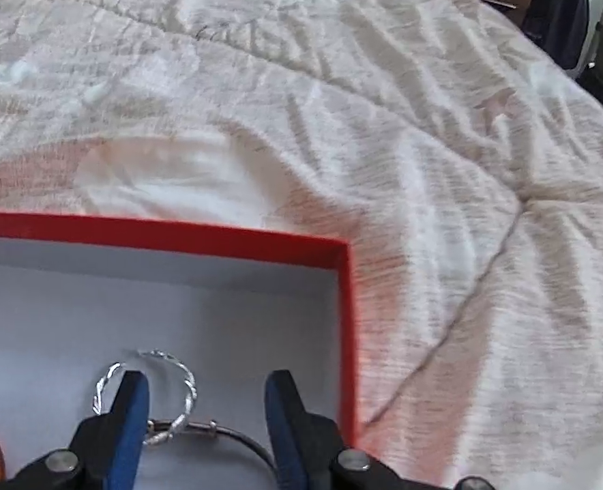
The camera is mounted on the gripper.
* **depth at the surface at (320, 282):** 15.9 cm
* **the surface at (437, 190) camera distance:** 21.0 cm
* **range to the surface at (128, 377):** 10.4 cm
* **the surface at (320, 282) / the surface at (269, 23) distance:** 28.8 cm
* **the surface at (155, 452) depth value:** 12.7 cm
* **viewer distance to the surface at (269, 23):** 34.6 cm
* **lens-to-surface at (362, 2) distance:** 39.8 cm
* **3D dist the surface at (434, 140) to the surface at (128, 377):** 20.8 cm
